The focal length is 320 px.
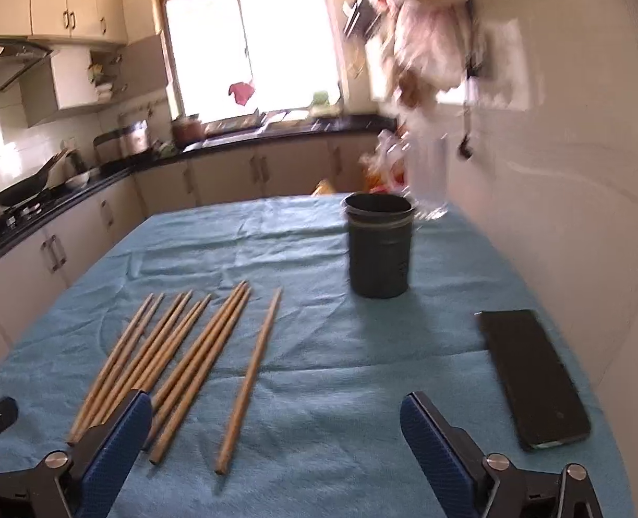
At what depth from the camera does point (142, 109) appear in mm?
1847

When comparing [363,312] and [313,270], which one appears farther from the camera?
[313,270]

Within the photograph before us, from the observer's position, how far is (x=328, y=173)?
1.573m

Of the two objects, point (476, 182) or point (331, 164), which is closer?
point (476, 182)

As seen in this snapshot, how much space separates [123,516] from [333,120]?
198.4 cm

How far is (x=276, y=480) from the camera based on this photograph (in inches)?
6.71

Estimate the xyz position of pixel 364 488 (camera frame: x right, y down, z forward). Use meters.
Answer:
(0.034, 0.141, 0.163)

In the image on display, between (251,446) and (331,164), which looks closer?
(251,446)

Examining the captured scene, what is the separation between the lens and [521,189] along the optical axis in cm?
51.7

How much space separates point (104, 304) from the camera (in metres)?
0.374

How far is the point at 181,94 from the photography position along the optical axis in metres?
1.912

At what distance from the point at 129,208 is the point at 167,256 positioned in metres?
1.287

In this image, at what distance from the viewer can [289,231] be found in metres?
0.533

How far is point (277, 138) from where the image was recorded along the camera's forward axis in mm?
1498

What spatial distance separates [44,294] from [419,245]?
123.8cm

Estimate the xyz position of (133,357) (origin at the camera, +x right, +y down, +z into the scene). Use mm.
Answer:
(-193, 99, 283)

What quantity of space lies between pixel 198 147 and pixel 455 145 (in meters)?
1.284

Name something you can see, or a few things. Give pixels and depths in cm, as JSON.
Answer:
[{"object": "holder", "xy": [379, 244], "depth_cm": 32.0}, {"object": "black phone", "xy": [534, 377], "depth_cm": 21.6}, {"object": "chopsticks", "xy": [190, 369], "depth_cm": 26.0}, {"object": "lone chopstick", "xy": [250, 382], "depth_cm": 24.6}]
